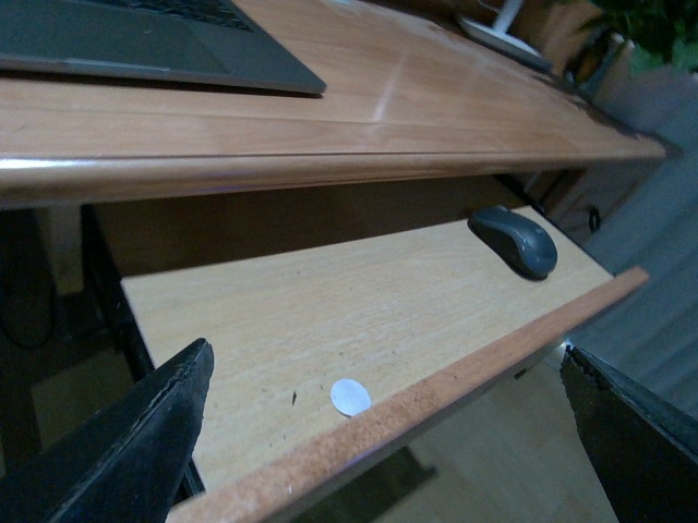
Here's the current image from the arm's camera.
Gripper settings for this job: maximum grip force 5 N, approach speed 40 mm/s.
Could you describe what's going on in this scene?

A wooden desk has a pull-out tray extended beneath its top, with a dark computer mouse and a small pale disc resting on the tray. Part of a laptop sits on the desktop above, and some green leaves show in the upper right corner. Two dark gripper fingers reach in from the lower left and right edges.

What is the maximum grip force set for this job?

The maximum grip force is set to 5 N.

Looking at this photo, what's the depth of the surface at (486, 284) (centimetres)? Digits only.

39.0

Please tell me the depth of the surface at (394, 289) as seen from the camera. (in centimetres) Digits only.

33.7

From the camera, how far is the surface at (214, 467) (centimetres)? Digits only.

19.2

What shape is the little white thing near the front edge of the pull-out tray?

It is round, like a flat disc.

What distance is the small white sticker seen at (349, 397) from the camera at (centimetres)? Digits only.

24.6

